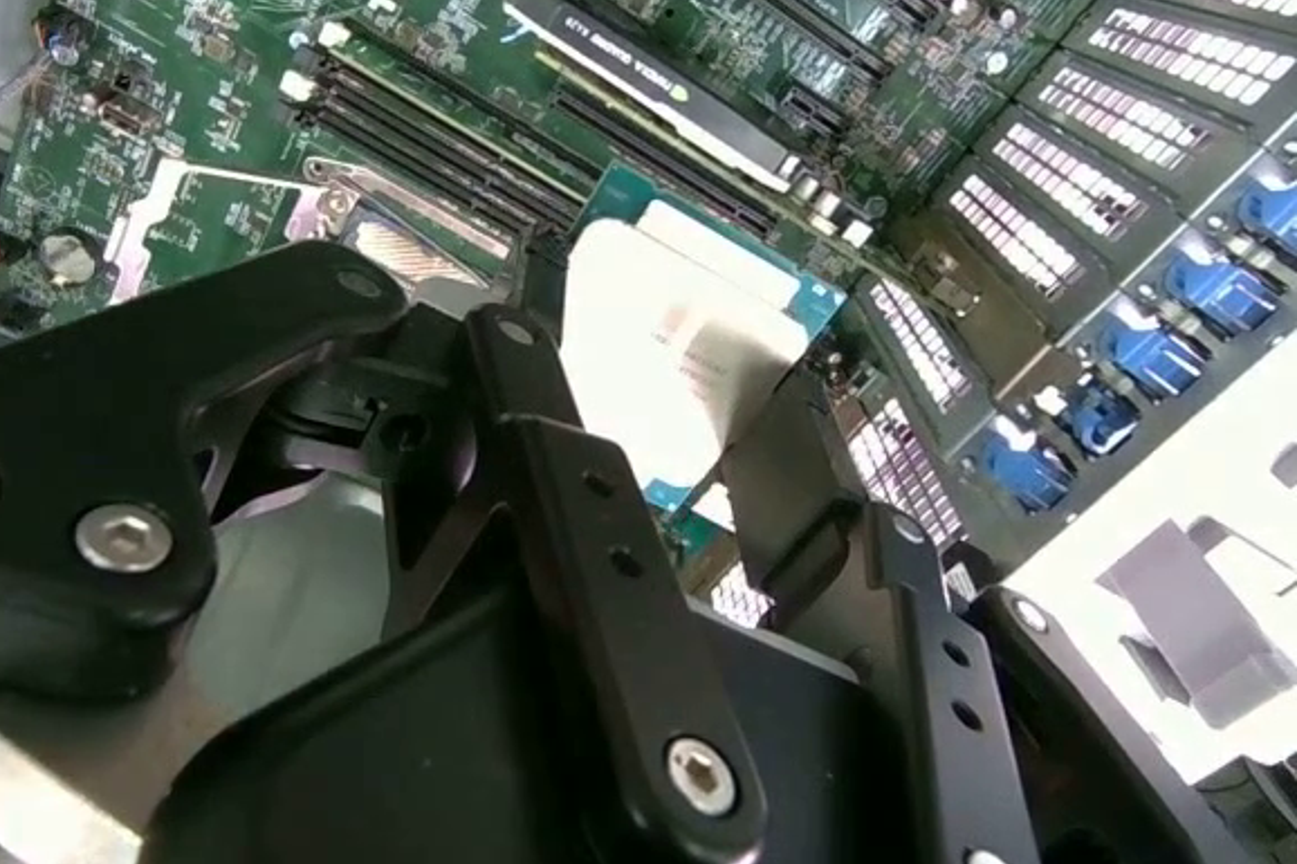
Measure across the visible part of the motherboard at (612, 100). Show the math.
Real size ≈ 33.2 cm
Edge pixels: (28, 100), (1006, 100)
Size in pixels = 1006 - 28 = 978 px
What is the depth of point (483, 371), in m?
0.103
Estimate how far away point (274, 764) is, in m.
0.058
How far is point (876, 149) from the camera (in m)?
0.303
